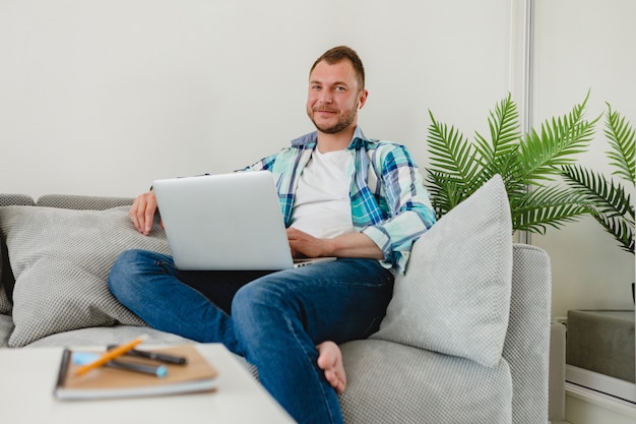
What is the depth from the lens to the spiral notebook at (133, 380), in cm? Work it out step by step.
Opposite edges: (57, 376), (217, 371)
Physical size across the line of sight ≈ 16.4 cm
Apparent size = √((217 − 57)² + (376 − 371)²) = 160 px
Focal length ≈ 700 px
Depth = focal length × physical size / apparent size = 700 × 16.4 / 160 = 71.7 cm
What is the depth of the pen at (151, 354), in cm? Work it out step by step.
Opposite edges: (106, 348), (186, 362)
Physical size across the line of sight ≈ 9.1 cm
Apparent size = √((186 − 106)² + (362 − 348)²) = 81 px
Depth = focal length × physical size / apparent size = 700 × 9.1 / 81 = 78.6 cm
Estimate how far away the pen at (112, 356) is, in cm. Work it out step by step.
Opposite edges: (74, 374), (143, 338)
Physical size across the line of sight ≈ 8.3 cm
Apparent size = √((143 − 74)² + (374 − 338)²) = 78 px
Depth = focal length × physical size / apparent size = 700 × 8.3 / 78 = 74.5 cm
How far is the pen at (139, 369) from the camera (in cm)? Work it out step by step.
Opposite edges: (104, 364), (167, 372)
Physical size across the line of sight ≈ 6.7 cm
Apparent size = √((167 − 104)² + (372 − 364)²) = 64 px
Depth = focal length × physical size / apparent size = 700 × 6.7 / 64 = 73.3 cm
